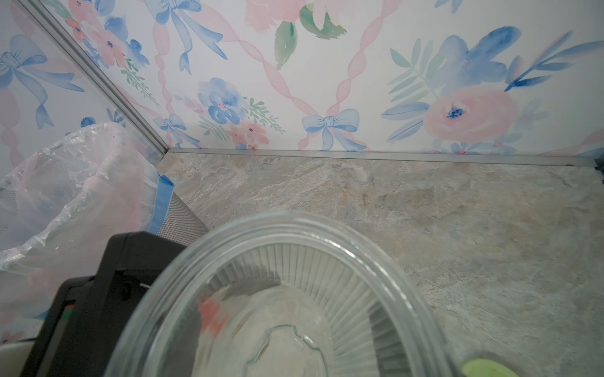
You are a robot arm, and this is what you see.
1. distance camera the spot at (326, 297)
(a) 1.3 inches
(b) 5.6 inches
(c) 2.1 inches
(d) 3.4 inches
(d)
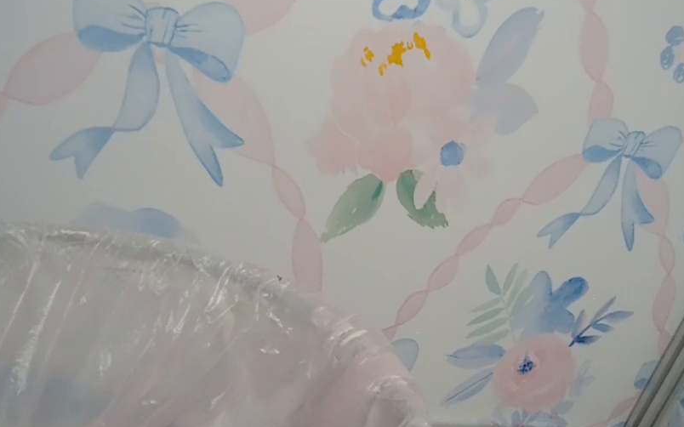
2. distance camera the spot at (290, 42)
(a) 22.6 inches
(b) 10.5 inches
(a)
